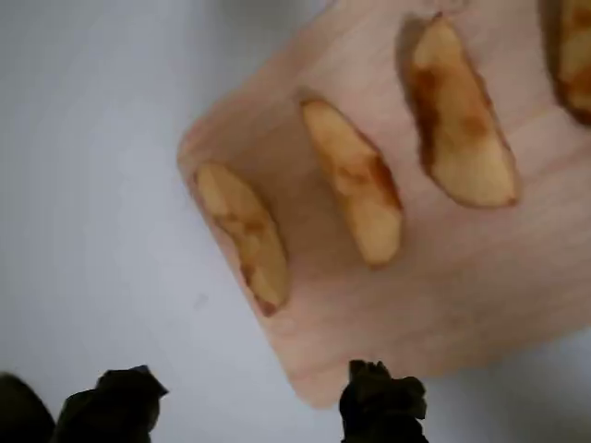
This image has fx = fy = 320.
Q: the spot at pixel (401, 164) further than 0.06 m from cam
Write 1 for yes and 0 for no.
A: 1
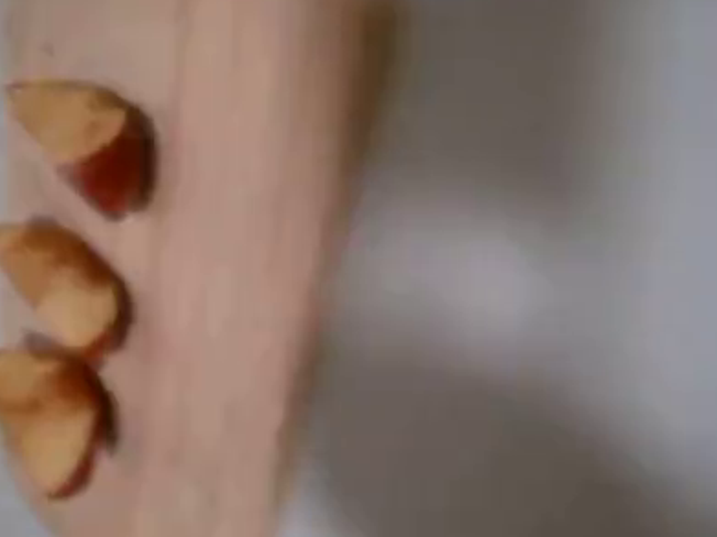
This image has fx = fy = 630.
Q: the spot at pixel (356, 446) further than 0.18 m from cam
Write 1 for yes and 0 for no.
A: 0
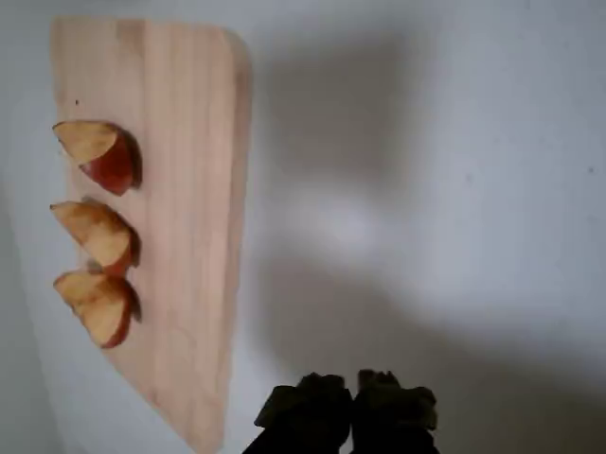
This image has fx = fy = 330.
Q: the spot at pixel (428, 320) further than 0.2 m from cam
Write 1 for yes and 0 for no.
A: 0
